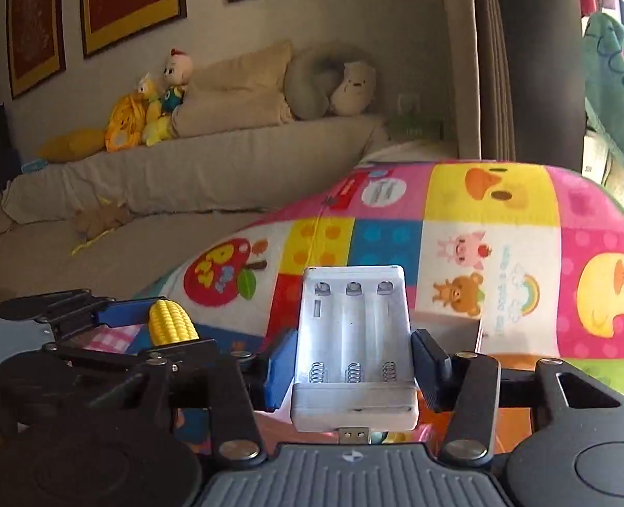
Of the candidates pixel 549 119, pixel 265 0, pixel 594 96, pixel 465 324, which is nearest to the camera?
pixel 465 324

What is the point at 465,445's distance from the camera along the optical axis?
56mm

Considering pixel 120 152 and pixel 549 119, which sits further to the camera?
pixel 120 152

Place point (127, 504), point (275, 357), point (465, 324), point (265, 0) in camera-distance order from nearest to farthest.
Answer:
point (127, 504) < point (275, 357) < point (465, 324) < point (265, 0)

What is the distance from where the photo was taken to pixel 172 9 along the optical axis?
4.459 feet

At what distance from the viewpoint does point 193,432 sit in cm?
40.0

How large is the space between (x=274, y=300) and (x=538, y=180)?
18.02 inches

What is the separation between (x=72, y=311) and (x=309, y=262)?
0.395 meters

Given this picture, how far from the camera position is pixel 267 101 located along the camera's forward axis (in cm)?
126.2

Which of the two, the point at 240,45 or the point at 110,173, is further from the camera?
the point at 110,173

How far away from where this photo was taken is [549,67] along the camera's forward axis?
75.4 centimetres

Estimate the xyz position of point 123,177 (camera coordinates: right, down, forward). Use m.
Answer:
(-0.825, -0.321, 1.511)

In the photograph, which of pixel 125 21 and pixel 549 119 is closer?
pixel 549 119

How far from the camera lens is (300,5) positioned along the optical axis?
122.5 cm

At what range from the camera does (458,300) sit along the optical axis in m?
0.497

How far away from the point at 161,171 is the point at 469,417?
154.9 centimetres

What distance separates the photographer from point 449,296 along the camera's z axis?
50.1cm

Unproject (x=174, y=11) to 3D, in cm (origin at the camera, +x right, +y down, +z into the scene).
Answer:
(-62.6, -103.7, 136.1)

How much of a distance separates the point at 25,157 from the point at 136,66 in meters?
1.239

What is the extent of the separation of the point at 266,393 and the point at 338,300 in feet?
0.185

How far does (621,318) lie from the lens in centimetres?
41.9

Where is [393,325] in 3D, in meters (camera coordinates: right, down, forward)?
(0.028, 0.025, 0.132)

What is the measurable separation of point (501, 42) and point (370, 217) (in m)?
0.513
